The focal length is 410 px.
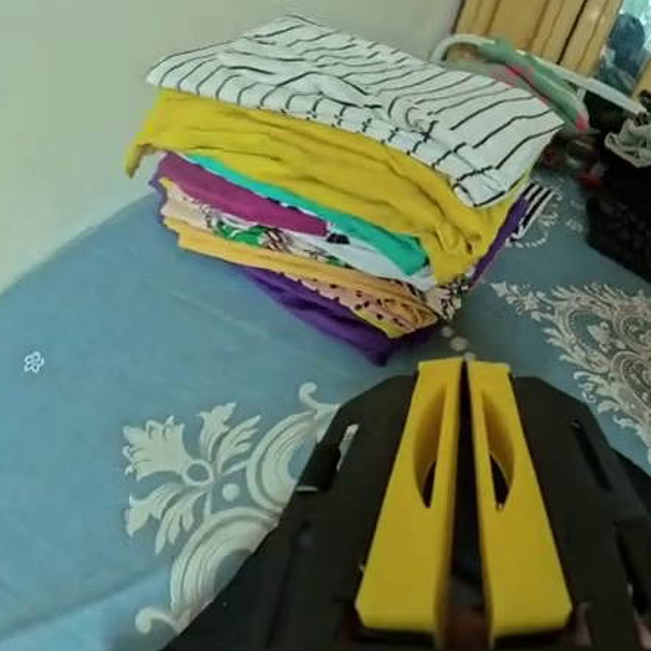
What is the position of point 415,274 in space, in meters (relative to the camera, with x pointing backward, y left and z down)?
(-0.425, -0.091, -0.054)

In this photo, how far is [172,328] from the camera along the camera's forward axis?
1.686 ft

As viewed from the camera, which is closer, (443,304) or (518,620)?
(518,620)

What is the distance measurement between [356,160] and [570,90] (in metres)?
1.082

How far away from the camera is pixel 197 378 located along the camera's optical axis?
465 mm

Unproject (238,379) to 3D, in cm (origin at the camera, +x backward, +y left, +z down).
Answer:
(-46.9, 9.8, 5.8)

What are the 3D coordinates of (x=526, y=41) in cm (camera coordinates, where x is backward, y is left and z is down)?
(-121.5, -63.4, -107.4)

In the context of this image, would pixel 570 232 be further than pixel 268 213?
Yes

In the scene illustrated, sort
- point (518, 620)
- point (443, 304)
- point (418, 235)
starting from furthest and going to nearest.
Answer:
point (443, 304)
point (418, 235)
point (518, 620)

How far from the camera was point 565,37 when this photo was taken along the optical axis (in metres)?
1.125

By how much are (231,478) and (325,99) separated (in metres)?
0.375

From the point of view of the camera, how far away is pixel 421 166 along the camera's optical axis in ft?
1.166

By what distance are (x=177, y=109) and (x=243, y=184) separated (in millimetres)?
127

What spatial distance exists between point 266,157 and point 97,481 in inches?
13.83

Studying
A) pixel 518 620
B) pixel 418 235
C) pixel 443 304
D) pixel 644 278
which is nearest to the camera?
pixel 518 620

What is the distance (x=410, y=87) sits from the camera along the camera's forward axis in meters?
0.456

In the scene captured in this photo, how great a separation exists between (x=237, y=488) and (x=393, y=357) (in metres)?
0.245

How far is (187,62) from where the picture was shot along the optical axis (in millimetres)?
458

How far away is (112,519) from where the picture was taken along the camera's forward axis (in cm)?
34.4

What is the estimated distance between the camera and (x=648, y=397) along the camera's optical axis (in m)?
0.484

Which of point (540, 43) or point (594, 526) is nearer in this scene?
point (594, 526)

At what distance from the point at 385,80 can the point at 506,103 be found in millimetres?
150

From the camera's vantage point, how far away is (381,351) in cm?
49.5
